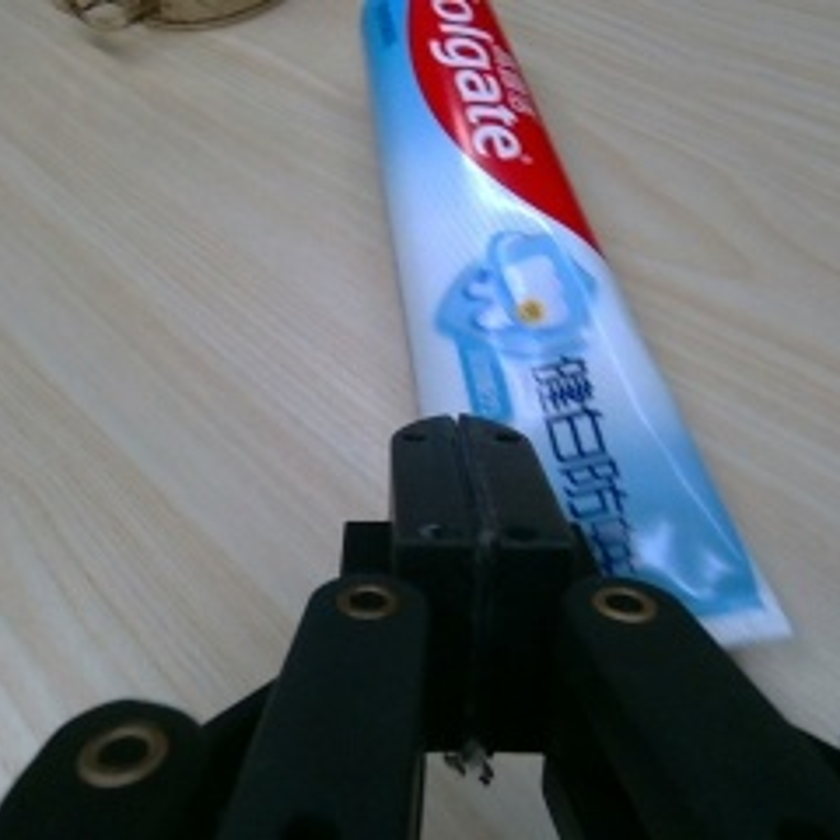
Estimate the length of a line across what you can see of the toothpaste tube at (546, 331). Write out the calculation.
Real size ≈ 4.4 cm
Edges: (422, 392), (620, 296)
Size in pixels = √((620 − 422)² + (392 − 296)²) = 220 px
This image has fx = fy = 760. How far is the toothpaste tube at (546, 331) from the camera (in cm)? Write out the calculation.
Depth = focal length × real size ÷ size in pixels = 760 × 4.4 ÷ 220 = 15.2 cm
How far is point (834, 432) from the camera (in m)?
0.156
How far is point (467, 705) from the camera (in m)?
0.078
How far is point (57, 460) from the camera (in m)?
0.172
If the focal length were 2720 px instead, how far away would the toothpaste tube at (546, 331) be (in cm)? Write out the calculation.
Depth = focal length × real size ÷ size in pixels = 2720 × 4.4 ÷ 220 = 54.4 cm
